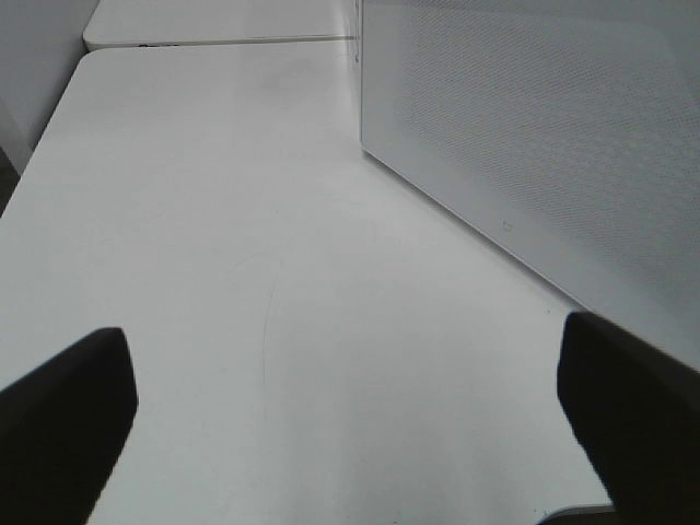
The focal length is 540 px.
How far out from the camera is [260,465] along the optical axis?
0.350 m

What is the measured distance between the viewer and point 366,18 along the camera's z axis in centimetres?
45.1

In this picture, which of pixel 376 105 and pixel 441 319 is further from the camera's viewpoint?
pixel 376 105

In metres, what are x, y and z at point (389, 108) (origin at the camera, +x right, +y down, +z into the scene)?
(0.037, -0.115, 0.480)

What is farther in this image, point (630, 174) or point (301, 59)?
point (301, 59)

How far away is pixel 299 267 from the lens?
1.511ft

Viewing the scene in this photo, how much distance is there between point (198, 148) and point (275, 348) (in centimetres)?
26.5

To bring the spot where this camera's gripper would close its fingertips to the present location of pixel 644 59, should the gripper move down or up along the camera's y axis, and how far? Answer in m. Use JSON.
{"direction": "up", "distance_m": 0.116}

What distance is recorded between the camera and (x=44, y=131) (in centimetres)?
60.2

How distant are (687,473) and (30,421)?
0.331 ft

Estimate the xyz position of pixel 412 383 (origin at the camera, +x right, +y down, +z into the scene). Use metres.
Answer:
(0.046, 0.103, 0.386)

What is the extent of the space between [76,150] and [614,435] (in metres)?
0.598

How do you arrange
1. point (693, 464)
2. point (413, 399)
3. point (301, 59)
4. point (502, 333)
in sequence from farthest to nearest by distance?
point (301, 59), point (502, 333), point (413, 399), point (693, 464)

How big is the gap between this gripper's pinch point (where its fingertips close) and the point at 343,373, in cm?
28.0

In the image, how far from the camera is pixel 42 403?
0.290 ft

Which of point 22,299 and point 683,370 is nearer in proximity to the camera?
point 683,370

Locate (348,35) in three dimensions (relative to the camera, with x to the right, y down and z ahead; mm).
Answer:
(0, -271, 724)

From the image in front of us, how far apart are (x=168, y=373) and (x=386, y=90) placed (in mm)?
290

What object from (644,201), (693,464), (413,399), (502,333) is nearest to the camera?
(693,464)

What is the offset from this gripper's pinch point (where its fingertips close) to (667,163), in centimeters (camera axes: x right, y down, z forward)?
(15.7, -6.9, 14.6)

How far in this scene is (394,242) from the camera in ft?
1.567

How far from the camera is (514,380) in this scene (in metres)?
0.387

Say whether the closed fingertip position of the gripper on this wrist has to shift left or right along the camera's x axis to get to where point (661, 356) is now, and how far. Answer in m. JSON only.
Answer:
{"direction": "right", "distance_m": 0.055}

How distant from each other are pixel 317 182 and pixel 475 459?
0.292m

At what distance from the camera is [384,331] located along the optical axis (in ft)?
1.363

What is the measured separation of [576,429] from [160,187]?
1.598 feet

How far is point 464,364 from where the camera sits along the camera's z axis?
0.395m
